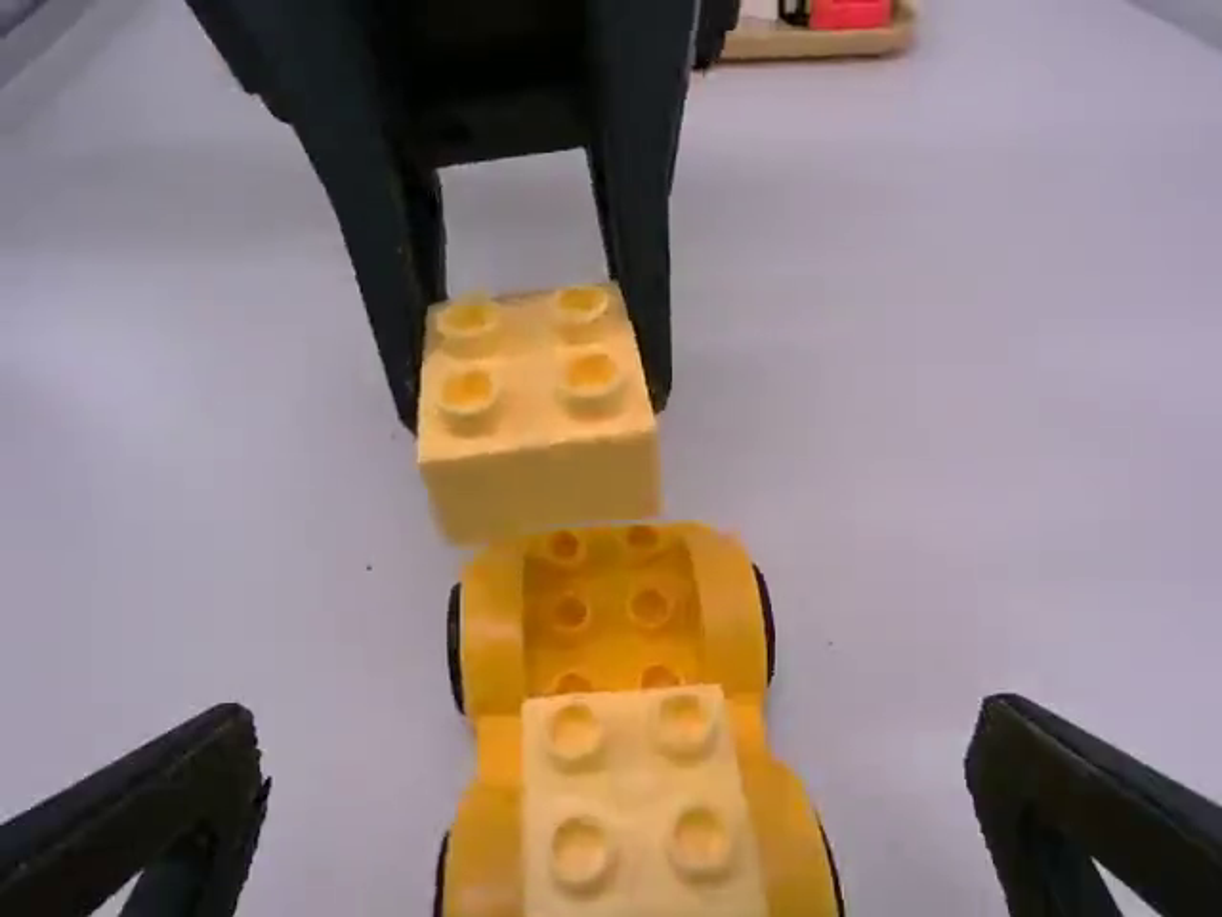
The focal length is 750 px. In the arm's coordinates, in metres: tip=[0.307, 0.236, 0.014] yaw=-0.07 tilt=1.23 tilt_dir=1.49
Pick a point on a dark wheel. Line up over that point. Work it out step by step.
Dark wheel: pixel (760, 587)
Going straight down, the gripper lands at: (613, 876)
Offset right in the picture ≈ 0.030 m
Offset up in the picture ≈ 0.045 m
Picture right, in the arm's axes = (cos(yaw), sin(yaw)) = (cos(-0.07), sin(-0.07)) = (0.998, -0.070)
Picture up, in the arm's axes = (-sin(yaw), cos(yaw)) = (0.070, 0.998)
Move = offset right × picture right + offset up × picture up = 0.030 × (0.998, -0.070) + 0.045 × (0.070, 0.998) = (0.033, 0.043) m
Target = tip + move = (0.307, 0.236) + (0.033, 0.043) = (0.340, 0.279) m
Length of the move = √(0.033² + 0.043²) = 0.054 m
Already lined up (within 0.02 m)? 0.054 ≥ 0.02, so no
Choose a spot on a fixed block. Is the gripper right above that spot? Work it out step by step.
Fixed block: pixel (537, 440)
Going straight down, the gripper lands at: (613, 876)
Offset right in the picture ≈ -0.010 m
Offset up in the picture ≈ 0.029 m
Picture right, in the arm's axes = (cos(yaw), sin(yaw)) = (cos(-0.07), sin(-0.07)) = (0.998, -0.070)
Picture up, in the arm's axes = (-sin(yaw), cos(yaw)) = (0.070, 0.998)
Move = offset right × picture right + offset up × picture up = -0.010 × (0.998, -0.070) + 0.029 × (0.070, 0.998) = (-0.008, 0.030) m
Target = tip + move = (0.307, 0.236) + (-0.008, 0.030) = (0.299, 0.266) m
Length of the move = √((-0.008)² + 0.030²) = 0.031 m
Lined up (within 0.02 m)? 0.031 ≥ 0.02, so no
